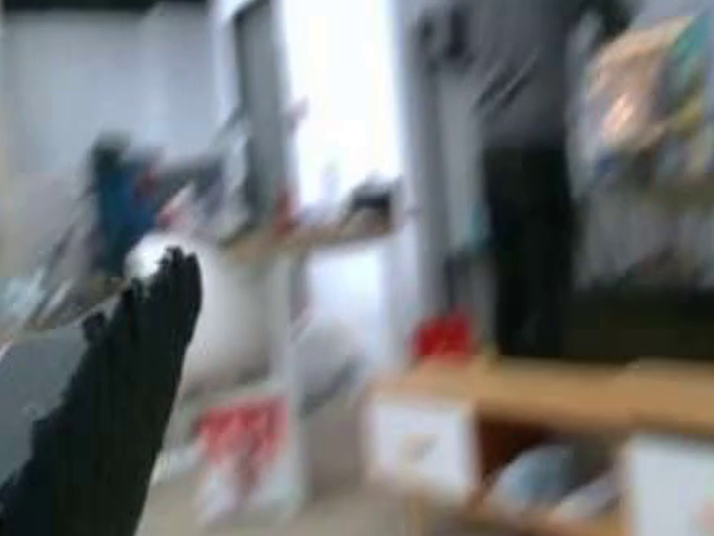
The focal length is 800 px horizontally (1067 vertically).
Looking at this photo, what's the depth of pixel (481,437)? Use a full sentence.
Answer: In this image, the depth of pixel (481,437) is roughly 201 centimetres.
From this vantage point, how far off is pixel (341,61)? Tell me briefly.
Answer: The range from the camera to pixel (341,61) is 469 centimetres.
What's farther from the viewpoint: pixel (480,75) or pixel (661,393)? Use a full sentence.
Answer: Checking pixel (480,75) against pixel (661,393), the farther from the camera turns out to be pixel (480,75).
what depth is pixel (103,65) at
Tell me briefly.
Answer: Pixel (103,65) lies at roughly 599 centimetres from the camera.
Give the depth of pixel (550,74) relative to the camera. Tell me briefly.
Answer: Pixel (550,74) has a depth from the camera of 263 centimetres.
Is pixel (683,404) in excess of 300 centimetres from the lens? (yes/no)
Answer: No.
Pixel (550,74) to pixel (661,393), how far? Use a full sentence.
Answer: A string stretched from pixel (550,74) to pixel (661,393) would measure 121 centimetres.
